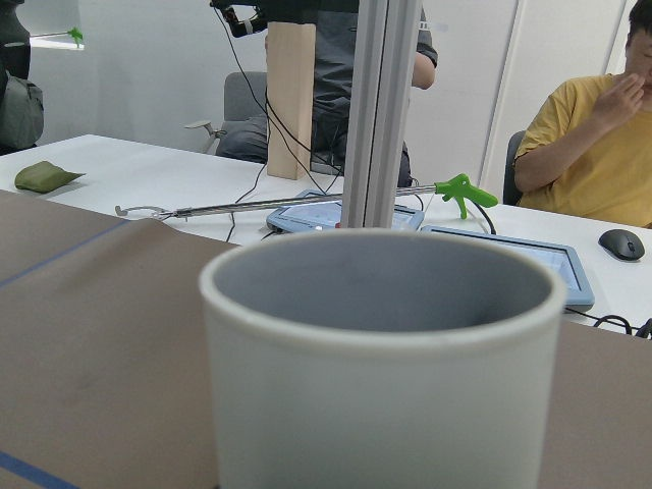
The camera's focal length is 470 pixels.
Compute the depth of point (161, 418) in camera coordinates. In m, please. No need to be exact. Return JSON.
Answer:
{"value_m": 0.41}
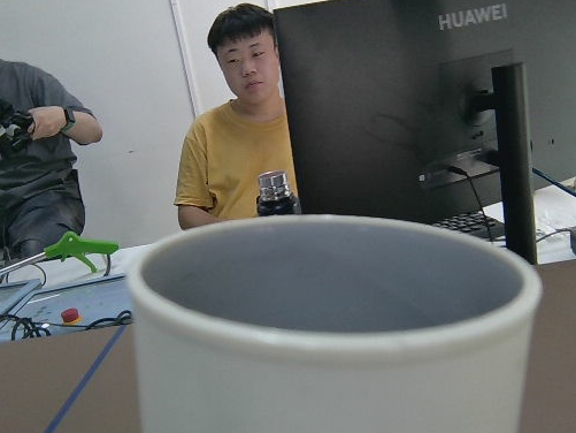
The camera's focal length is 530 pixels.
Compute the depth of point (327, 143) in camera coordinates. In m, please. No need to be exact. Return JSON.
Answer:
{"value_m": 0.68}
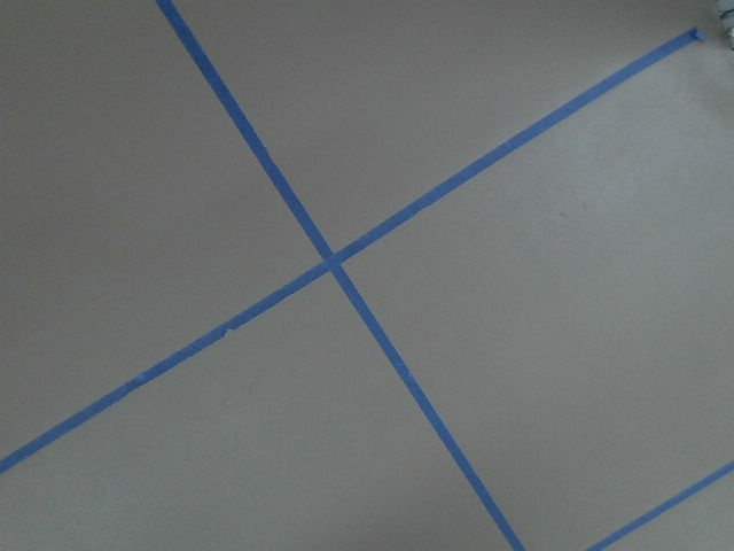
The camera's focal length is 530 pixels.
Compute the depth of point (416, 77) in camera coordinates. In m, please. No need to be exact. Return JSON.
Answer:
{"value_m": 0.42}
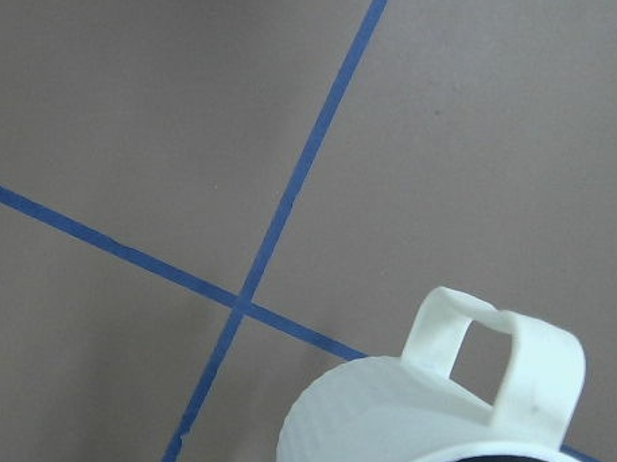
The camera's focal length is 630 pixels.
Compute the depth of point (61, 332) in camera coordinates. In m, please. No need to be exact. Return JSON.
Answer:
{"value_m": 0.42}
